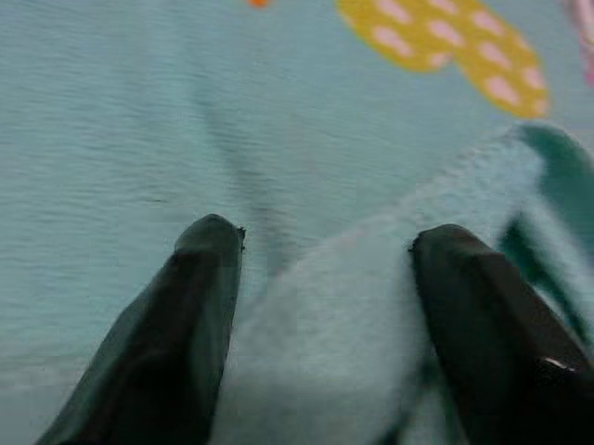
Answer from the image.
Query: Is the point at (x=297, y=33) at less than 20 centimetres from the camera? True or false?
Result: True.
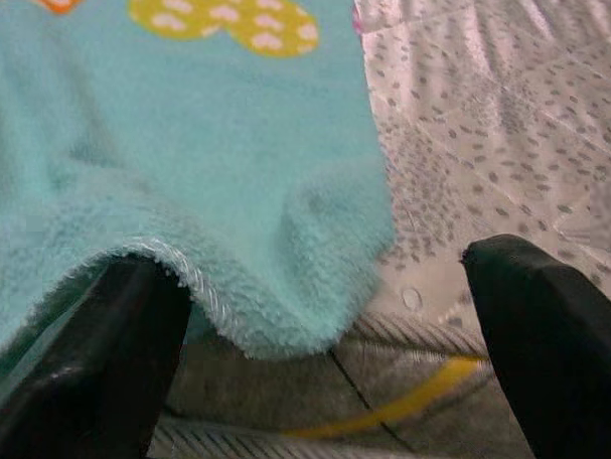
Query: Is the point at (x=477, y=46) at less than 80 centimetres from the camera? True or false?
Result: True.
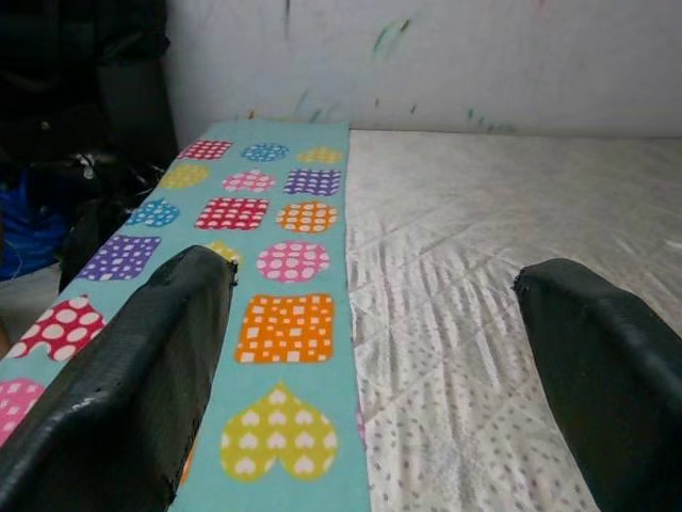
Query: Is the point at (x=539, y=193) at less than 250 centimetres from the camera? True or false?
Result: True.
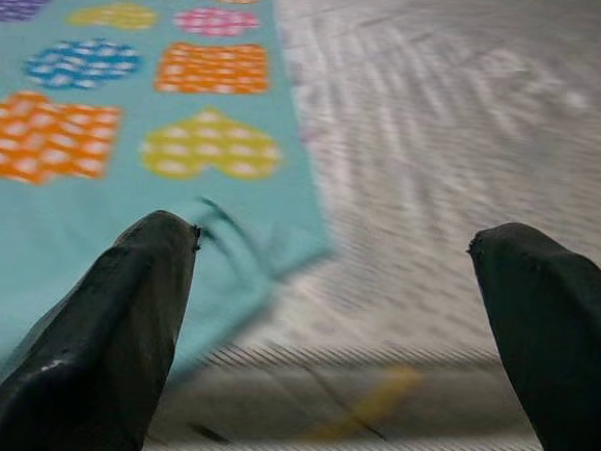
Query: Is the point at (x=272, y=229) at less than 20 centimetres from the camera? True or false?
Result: False.
